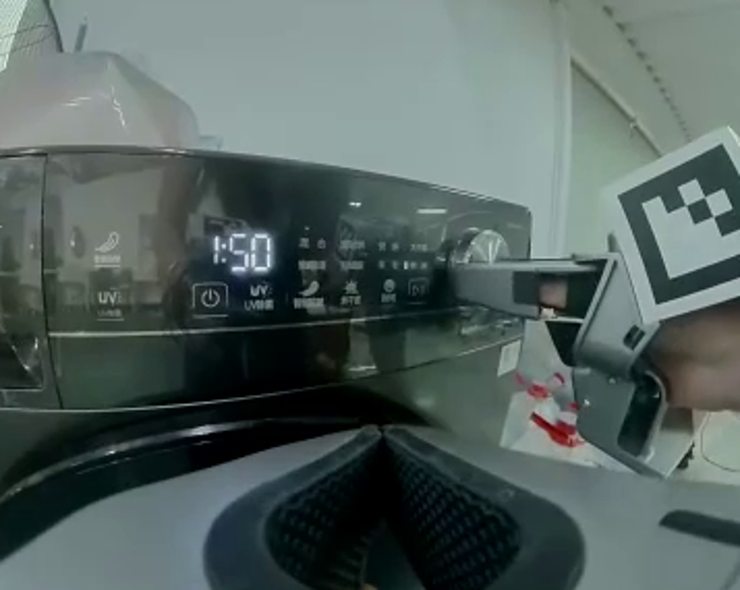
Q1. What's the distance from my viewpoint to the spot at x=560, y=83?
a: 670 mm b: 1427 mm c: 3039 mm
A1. b: 1427 mm

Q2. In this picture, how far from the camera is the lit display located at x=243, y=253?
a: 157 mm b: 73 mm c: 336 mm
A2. a: 157 mm

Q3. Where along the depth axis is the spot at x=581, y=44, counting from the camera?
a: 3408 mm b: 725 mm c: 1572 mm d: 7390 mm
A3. c: 1572 mm

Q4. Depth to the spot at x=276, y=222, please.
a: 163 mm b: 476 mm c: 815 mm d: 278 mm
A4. a: 163 mm

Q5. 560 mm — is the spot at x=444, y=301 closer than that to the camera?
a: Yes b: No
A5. a: Yes

